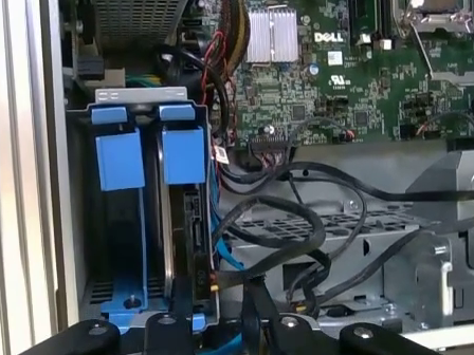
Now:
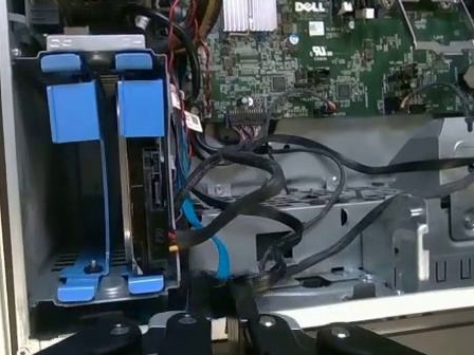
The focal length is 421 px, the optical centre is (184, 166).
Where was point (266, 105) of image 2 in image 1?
[286, 133]
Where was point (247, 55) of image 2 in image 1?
[268, 85]
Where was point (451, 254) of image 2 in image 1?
[468, 281]
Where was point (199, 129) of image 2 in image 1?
[225, 161]
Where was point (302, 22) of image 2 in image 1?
[321, 52]
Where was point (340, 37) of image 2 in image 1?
[357, 66]
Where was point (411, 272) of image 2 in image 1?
[433, 303]
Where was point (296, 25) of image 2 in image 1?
[316, 55]
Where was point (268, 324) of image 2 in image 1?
on the gripper
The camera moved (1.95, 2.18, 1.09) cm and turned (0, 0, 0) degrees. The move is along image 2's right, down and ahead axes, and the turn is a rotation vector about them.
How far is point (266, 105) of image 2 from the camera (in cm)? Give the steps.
Same point in image 1: (286, 133)
Lens distortion: small
Without the rotation = (286, 133) rotated by (0, 0, 0) degrees = (286, 133)
Parallax in y = 133 − 105 = 28 px
Pixels from centre = 133 − 166 = -33 px
Depth = (focal length × move down − pixels from centre × move ahead) / parallax = (421 × 2.18 − (-33) × 1.09) / 28 = (917.78 − (-35.97)) / 28 = 953.75 / 28 = 34.1 cm
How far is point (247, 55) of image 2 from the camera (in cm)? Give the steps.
Same point in image 1: (268, 85)
Lens distortion: small
Without the rotation = (268, 85) rotated by (0, 0, 0) degrees = (268, 85)
Parallax in y = 85 − 55 = 30 px
Pixels from centre = 85 − 166 = -81 px
Depth = (focal length × move down − pixels from centre × move ahead) / parallax = (421 × 2.18 − (-81) × 1.09) / 30 = (917.78 − (-88.29)) / 30 = 1006.07 / 30 = 33.5 cm
